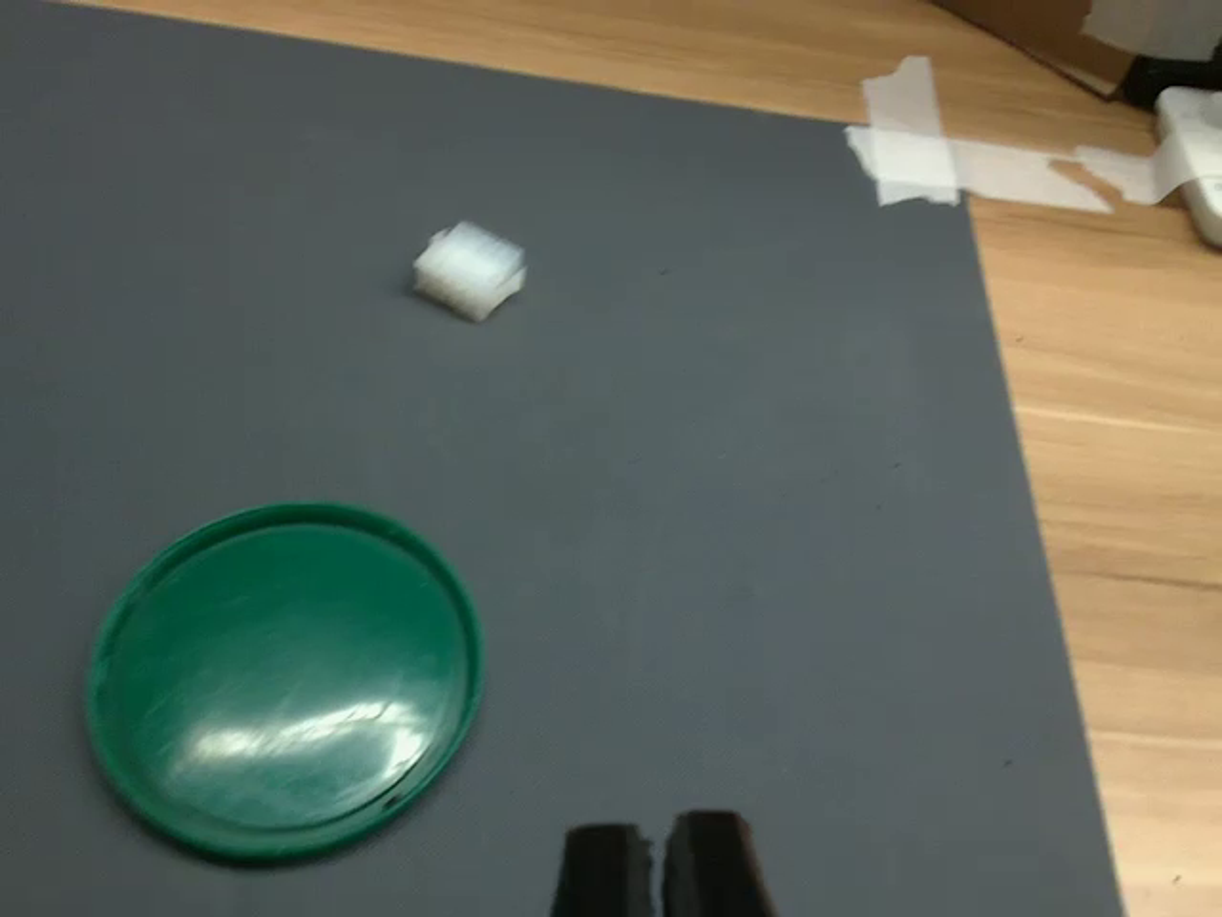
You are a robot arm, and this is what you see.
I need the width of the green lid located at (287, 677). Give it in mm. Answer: I'd put it at 87 mm.
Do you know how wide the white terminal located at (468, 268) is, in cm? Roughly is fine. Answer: Approximately 3 cm.
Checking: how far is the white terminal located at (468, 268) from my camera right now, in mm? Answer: 351 mm or so.
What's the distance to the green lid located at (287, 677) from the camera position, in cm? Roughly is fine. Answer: Its depth is about 27 cm.
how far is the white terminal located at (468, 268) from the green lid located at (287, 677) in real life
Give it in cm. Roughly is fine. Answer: Estimated: 14 cm.
